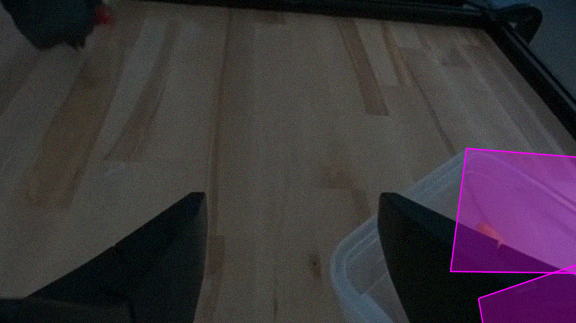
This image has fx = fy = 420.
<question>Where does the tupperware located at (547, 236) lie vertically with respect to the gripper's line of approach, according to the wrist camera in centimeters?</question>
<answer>From the hand camera's perspective, the tupperware located at (547, 236) is offset from the gripper centerline by 12.3 centimetres down.</answer>
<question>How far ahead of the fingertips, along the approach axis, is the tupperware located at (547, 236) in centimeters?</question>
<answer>The approach depth from the fingertips to the tupperware located at (547, 236) is about 16.9 centimetres.</answer>
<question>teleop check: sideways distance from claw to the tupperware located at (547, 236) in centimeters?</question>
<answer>I need to move sideways to line up with the tupperware located at (547, 236), and the move is 20.3 centimetres to the right.</answer>
